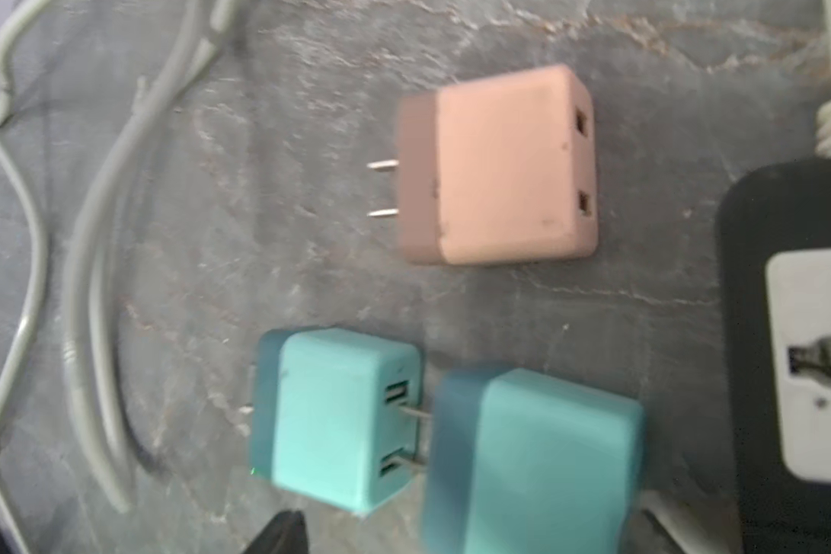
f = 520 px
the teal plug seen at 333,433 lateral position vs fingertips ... left 1.3 inches
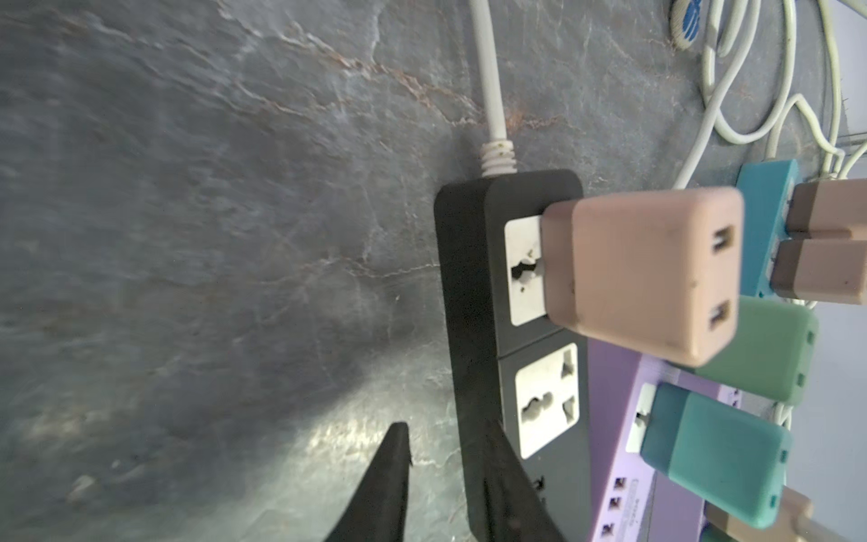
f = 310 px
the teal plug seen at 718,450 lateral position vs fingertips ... right 5.1 inches
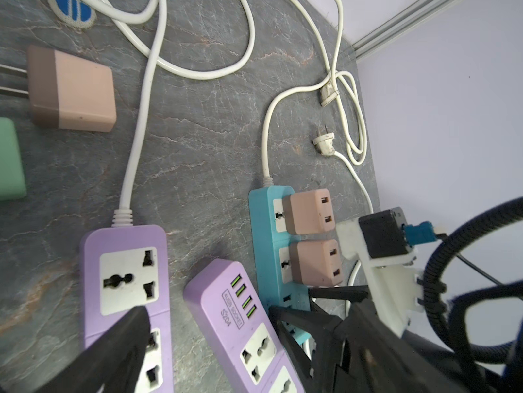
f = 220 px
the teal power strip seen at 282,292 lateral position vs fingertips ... right 1.6 inches
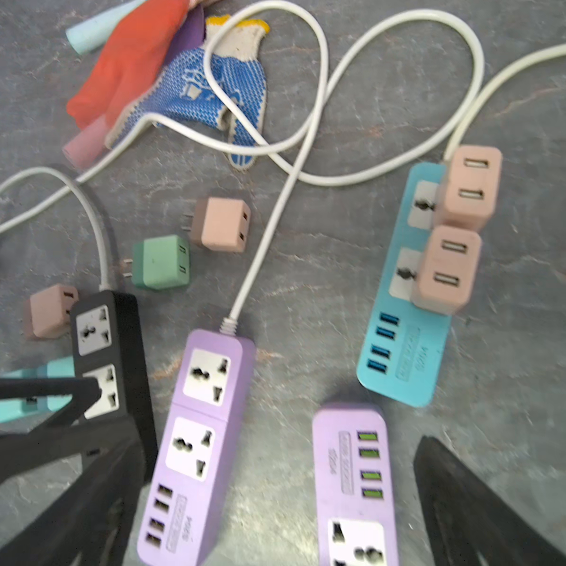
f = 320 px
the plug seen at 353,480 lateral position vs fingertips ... right 2.0 inches
